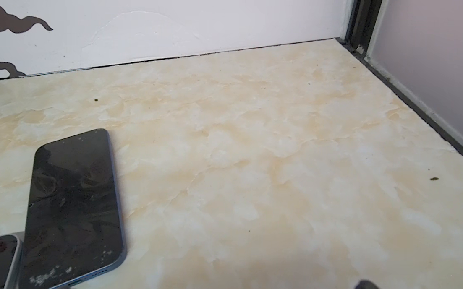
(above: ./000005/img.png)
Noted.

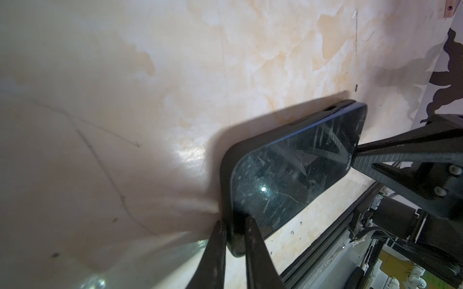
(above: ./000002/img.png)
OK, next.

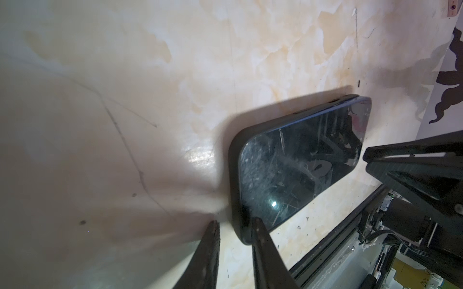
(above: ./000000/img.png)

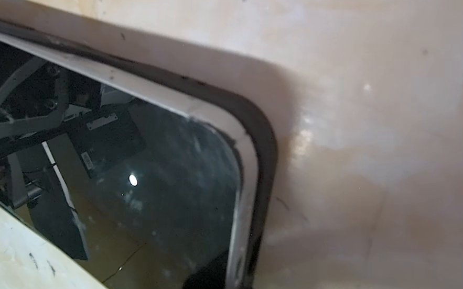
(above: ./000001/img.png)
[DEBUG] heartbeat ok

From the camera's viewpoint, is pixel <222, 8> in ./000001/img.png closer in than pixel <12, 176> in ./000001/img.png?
Yes.

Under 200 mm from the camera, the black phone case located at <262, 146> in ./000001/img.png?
Yes.

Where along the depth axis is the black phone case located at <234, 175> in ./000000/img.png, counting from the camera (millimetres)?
85

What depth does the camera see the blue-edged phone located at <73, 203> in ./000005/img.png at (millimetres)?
224

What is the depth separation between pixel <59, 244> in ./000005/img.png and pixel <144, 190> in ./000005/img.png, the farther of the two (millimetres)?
43

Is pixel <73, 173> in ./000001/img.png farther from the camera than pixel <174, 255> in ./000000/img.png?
Yes.

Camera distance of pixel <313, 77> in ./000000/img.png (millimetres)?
117

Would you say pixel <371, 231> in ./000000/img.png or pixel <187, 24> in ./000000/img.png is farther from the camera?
pixel <371, 231> in ./000000/img.png

